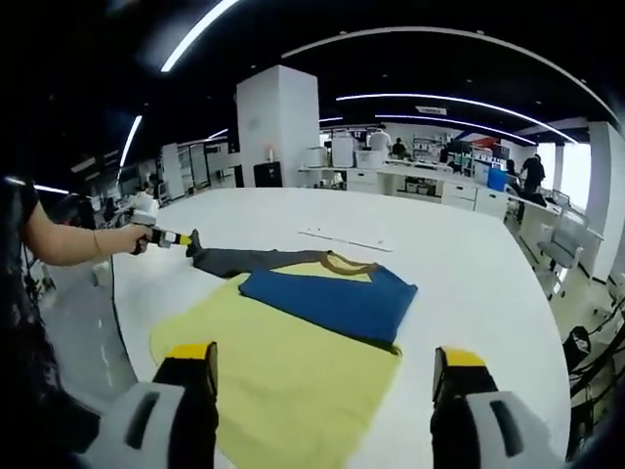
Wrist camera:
Query: Say how much deeper the spot at pixel (375, 96) sits than the spot at pixel (210, 220). Report lengths in feet. Return JSON.
Result: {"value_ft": 9.5}
Query: The spot at pixel (362, 279) or the spot at pixel (330, 157): which one is farther away from the camera? Return JSON.
Result: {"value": "spot at pixel (330, 157)"}
Query: Distance from the spot at pixel (362, 279) to the spot at pixel (184, 159) (feet)? Return JSON.
Result: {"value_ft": 22.7}
Query: Which lies at a shorter distance from the camera: the spot at pixel (192, 180) or the spot at pixel (380, 295)? Return JSON.
Result: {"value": "spot at pixel (380, 295)"}
Query: what depth is the spot at pixel (184, 159) at
Report lengths in feet. Return JSON.
Result: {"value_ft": 16.0}
Query: In three-dimensional space, how far apart are the spot at pixel (375, 96) and the spot at pixel (330, 157) (feet)? Return JSON.
Result: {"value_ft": 9.9}
